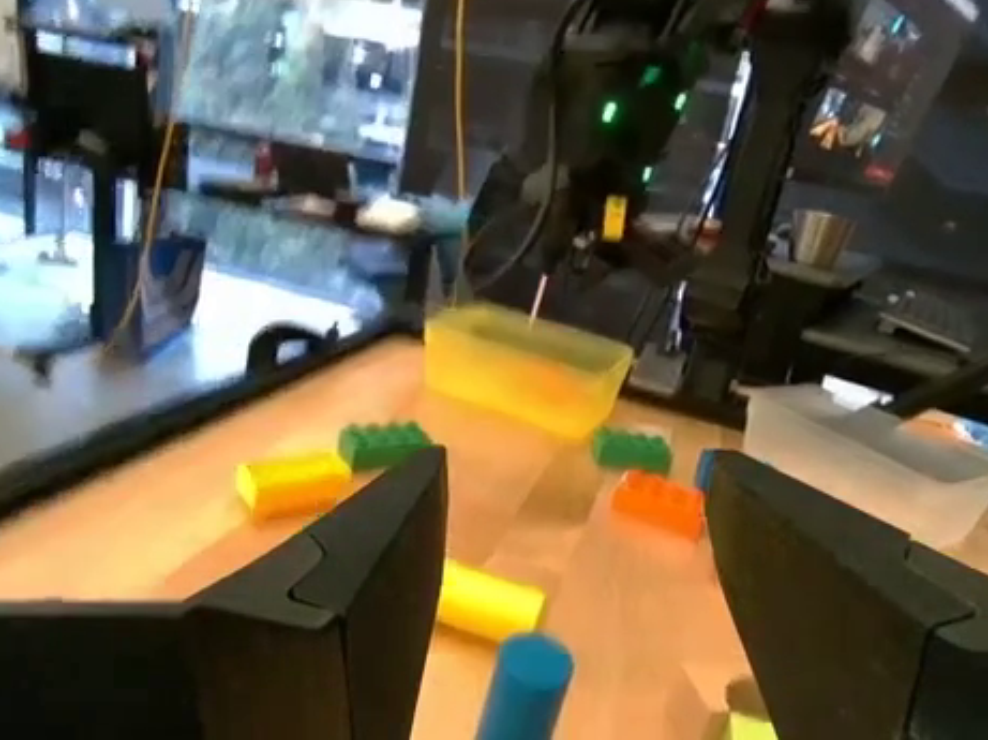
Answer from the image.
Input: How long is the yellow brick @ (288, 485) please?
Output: 68 mm
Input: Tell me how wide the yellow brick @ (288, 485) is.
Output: 35 mm
